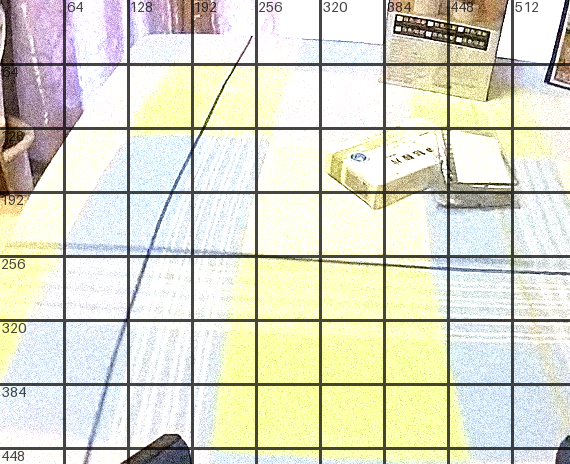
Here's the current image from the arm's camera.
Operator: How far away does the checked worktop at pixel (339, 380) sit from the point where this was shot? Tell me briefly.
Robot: Roughly 341 millimetres.
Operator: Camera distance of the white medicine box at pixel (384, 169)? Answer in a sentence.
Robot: That's 476 millimetres.
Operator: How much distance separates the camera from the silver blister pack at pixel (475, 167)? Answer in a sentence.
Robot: The silver blister pack at pixel (475, 167) sits about 464 millimetres away.
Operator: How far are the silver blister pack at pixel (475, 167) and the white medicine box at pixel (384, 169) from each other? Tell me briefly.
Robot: About 73 millimetres.
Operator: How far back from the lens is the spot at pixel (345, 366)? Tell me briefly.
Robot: Estimated at 349 millimetres.
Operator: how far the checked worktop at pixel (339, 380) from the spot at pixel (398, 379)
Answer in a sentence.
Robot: They're about 35 millimetres apart.
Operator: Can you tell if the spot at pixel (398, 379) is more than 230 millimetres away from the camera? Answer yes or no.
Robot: Yes
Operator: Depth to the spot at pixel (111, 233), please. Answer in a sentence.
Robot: It's about 443 millimetres away.
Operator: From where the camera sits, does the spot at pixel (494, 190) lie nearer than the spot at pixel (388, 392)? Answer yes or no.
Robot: No
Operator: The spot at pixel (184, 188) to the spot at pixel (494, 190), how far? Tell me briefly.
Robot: Straight line: 250 millimetres.
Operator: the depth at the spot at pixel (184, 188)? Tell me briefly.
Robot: Depth: 485 millimetres.
